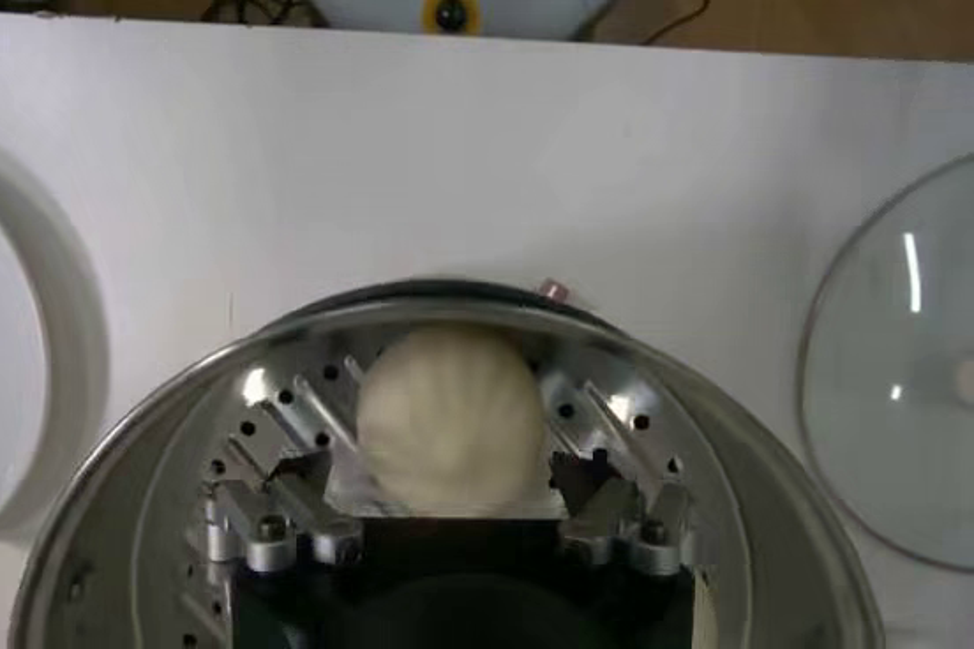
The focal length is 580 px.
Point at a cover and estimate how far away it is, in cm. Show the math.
Pixel: (906, 388)
Endpoints: (886, 205), (886, 542)
Size in pixels = 542 - 205 = 337 px
Actual size ≈ 23.3 cm
Distance from the camera = focal length * actual size / size in pixels = 580 * 23.3 / 337 = 40.1 cm
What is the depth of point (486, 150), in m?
0.380
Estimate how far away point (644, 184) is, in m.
0.380
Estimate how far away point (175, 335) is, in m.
0.402
